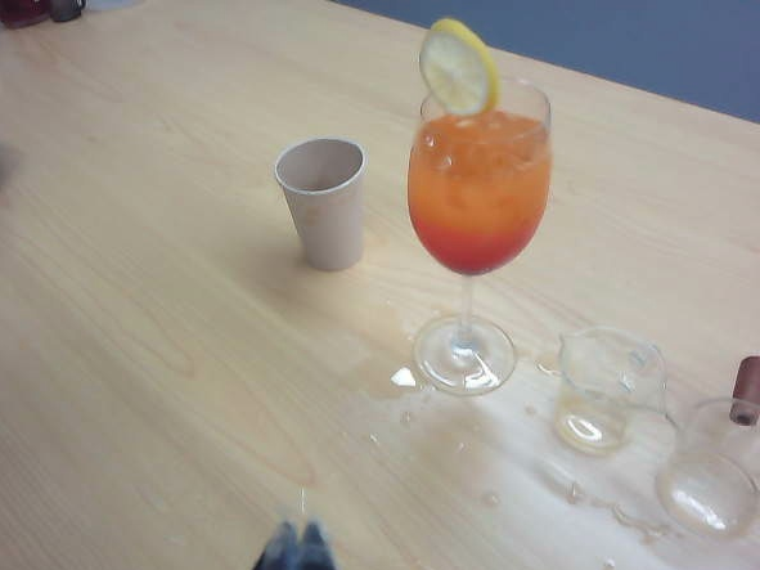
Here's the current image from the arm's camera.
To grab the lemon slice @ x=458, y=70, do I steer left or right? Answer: right
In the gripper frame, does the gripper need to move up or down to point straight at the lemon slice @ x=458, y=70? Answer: up
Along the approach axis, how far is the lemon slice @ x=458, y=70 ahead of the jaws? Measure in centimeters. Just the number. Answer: 26.5
